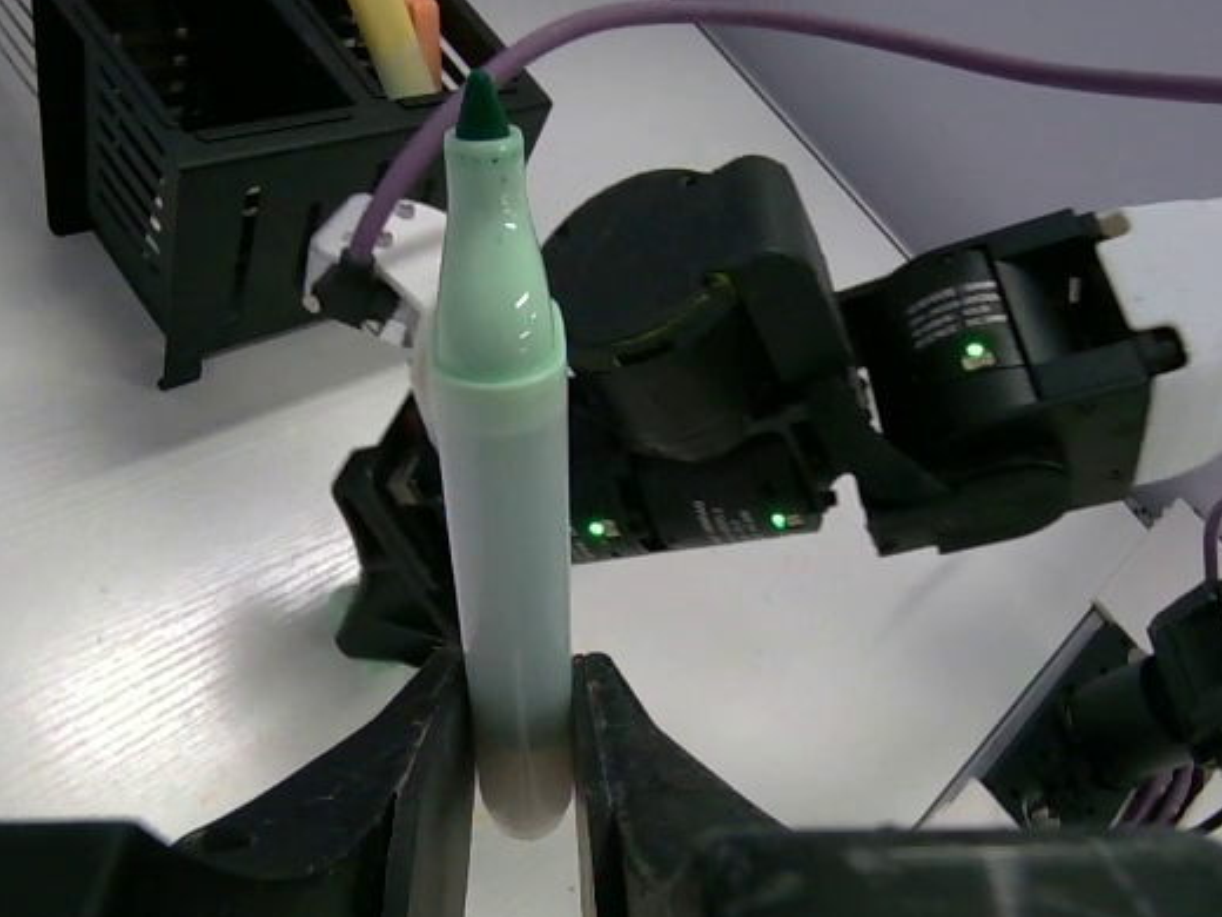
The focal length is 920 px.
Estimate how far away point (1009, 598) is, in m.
0.601
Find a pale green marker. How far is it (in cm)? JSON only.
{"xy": [494, 389], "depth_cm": 9.0}
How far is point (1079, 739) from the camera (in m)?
0.543
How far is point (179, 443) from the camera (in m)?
0.414
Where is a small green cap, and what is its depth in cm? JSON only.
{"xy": [485, 121], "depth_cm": 8.2}
